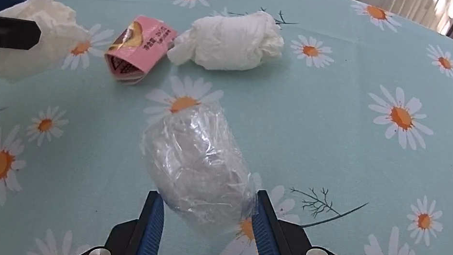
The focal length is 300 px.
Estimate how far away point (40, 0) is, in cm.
16.7
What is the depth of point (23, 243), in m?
0.167
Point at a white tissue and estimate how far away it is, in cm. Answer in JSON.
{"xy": [221, 43], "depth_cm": 21.3}
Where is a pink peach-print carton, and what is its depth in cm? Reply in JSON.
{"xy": [146, 40], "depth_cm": 23.3}
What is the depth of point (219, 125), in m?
0.118
